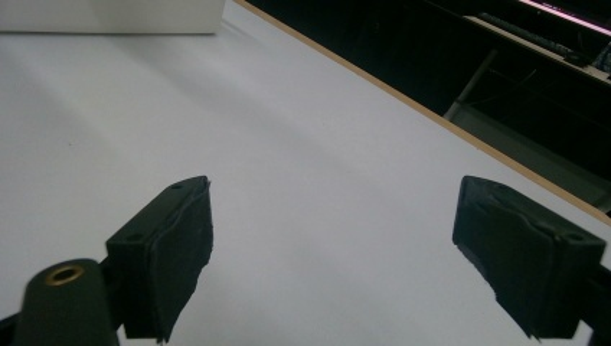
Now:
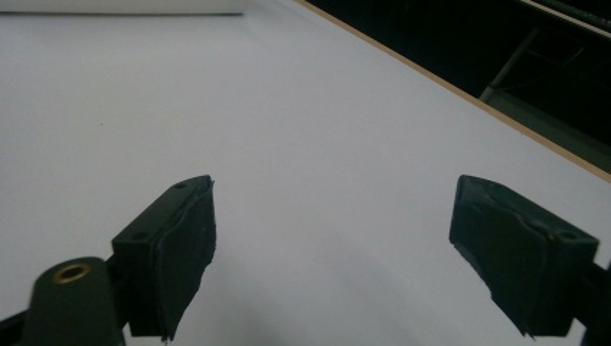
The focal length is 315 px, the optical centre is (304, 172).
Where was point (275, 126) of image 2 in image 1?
[245, 144]
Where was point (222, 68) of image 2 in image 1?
[194, 88]
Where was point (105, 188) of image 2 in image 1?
[75, 207]
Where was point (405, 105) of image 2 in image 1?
[370, 123]
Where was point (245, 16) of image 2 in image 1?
[217, 36]
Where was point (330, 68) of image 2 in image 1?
[300, 87]
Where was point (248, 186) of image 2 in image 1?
[217, 203]
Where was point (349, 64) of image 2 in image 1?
[318, 83]
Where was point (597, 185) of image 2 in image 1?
[542, 195]
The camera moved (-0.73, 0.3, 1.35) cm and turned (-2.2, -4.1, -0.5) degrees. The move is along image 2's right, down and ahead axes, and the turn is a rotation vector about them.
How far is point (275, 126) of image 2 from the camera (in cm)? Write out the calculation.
Same point in image 1: (245, 144)
Lens distortion: small
Corrected for the turn = (245, 144) rotated by (2.2, 4.1, 0.5) degrees = (268, 132)
Disparity in x = 268 − 275 = -7 px, too small to triangulate
Depth by eye ≈ 24.2 cm
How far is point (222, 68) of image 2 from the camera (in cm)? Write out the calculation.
Same point in image 1: (194, 88)
Lens distortion: small
Corrected for the turn = (194, 88) rotated by (2.2, 4.1, 0.5) degrees = (218, 76)
Disparity in y = 76 − 68 = 8 px, too small to triangulate
Depth by eye ≈ 28.3 cm
